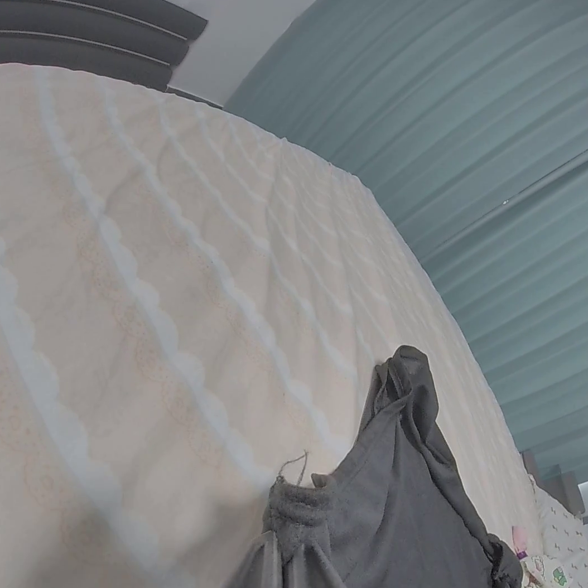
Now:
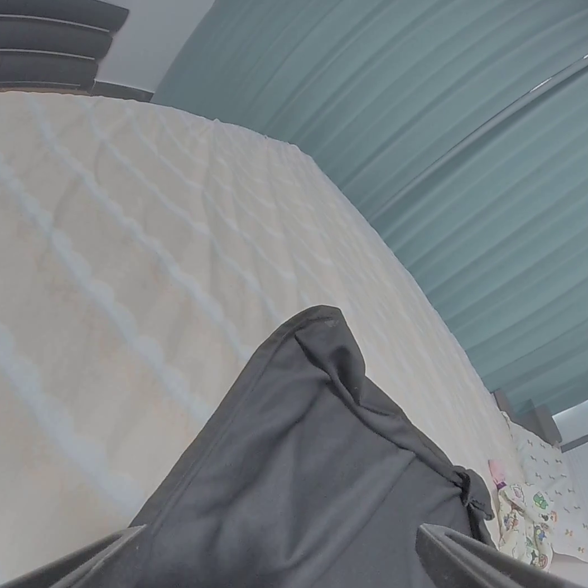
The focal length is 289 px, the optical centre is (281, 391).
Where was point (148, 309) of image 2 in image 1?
[194, 323]
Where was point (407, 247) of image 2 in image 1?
[454, 294]
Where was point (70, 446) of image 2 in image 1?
[78, 472]
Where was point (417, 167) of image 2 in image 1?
[473, 213]
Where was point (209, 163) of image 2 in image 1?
[274, 179]
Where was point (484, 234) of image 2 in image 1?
[533, 289]
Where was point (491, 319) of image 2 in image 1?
[529, 377]
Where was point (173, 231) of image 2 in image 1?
[232, 242]
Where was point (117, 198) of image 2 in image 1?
[178, 197]
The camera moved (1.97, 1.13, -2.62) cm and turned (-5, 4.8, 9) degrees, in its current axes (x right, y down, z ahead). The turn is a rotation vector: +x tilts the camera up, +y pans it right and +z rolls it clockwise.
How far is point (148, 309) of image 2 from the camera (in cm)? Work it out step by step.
In image 1: (194, 323)
Lens distortion: too large to triangulate
Estimated depth ≈ 20.1 cm
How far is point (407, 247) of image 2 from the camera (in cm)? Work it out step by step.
In image 1: (454, 294)
Lens distortion: too large to triangulate
Estimated depth ≈ 136.7 cm
